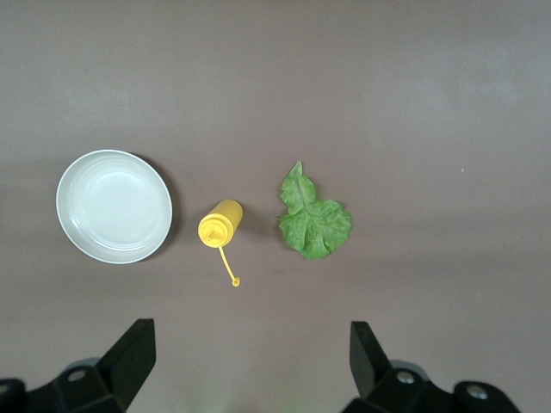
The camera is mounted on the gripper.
Prompt: Would you say the yellow squeeze bottle near (219, 225) sits to the right of the claw?
A) Yes B) No
Response: B

Prompt: Relative position in the image: is the yellow squeeze bottle near (219, 225) right or left of the green lettuce leaf near (316, 225)?
A) right B) left
Response: B

